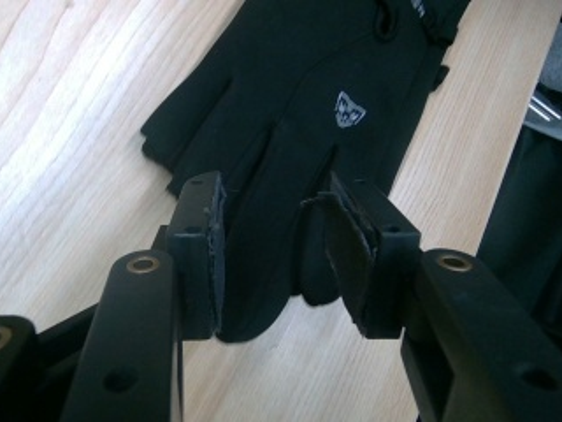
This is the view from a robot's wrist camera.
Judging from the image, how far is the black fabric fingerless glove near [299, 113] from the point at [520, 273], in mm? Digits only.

168

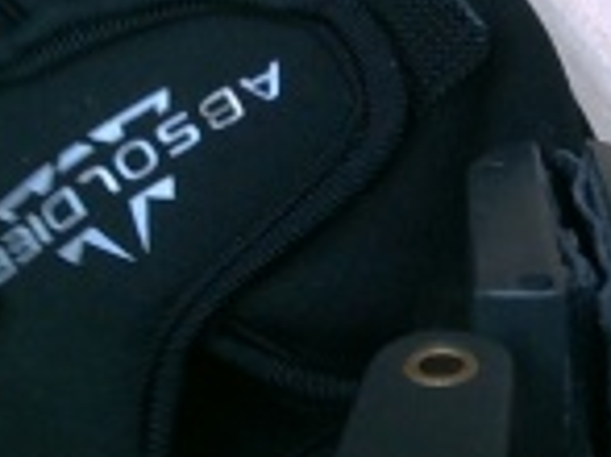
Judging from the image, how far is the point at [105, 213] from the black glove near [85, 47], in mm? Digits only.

23

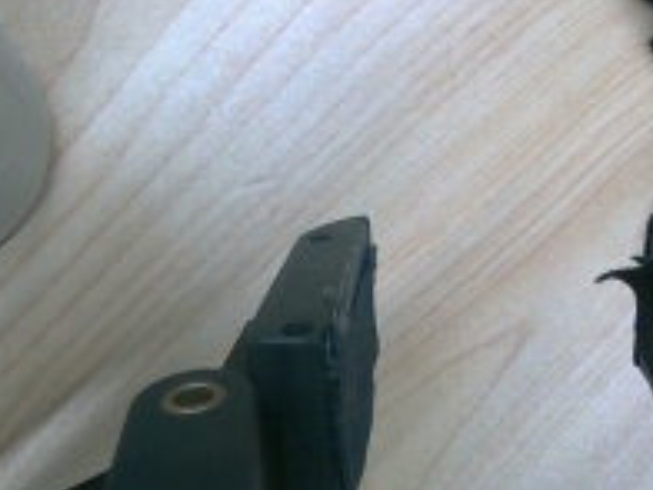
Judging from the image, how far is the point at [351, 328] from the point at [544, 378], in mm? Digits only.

80

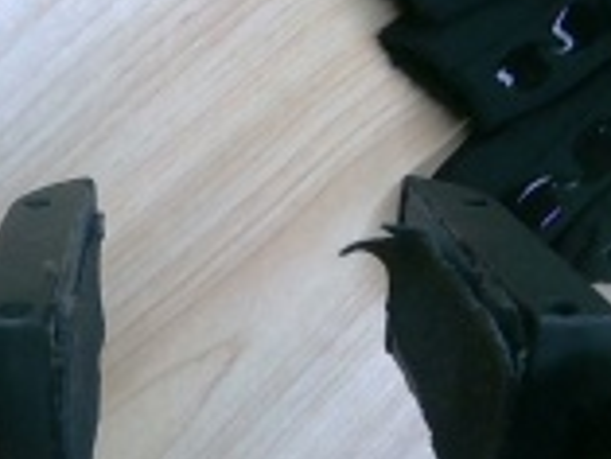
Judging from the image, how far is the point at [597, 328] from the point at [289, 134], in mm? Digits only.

119

